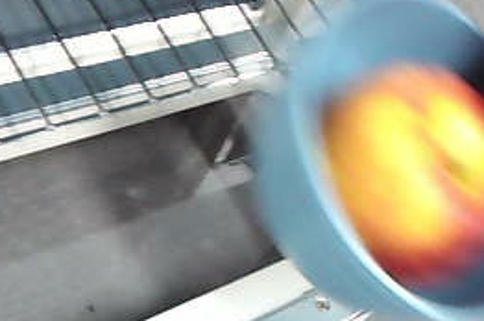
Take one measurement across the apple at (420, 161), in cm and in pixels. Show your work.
Physical size ≈ 7.4 cm
Edges: (372, 78), (478, 262)
Size in the image = sqrt((478 - 372)^2 + (262 - 78)^2) = 212 px
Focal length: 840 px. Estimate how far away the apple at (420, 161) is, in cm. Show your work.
Depth = focal length * physical size / size in the image = 840 * 7.4 / 212 = 29.3 cm
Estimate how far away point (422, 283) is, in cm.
29.2
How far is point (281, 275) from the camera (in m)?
0.373
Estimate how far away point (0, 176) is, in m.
0.394
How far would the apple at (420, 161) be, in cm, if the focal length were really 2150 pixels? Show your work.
Depth = focal length * physical size / size in the image = 2150 * 7.4 / 212 = 75.0 cm
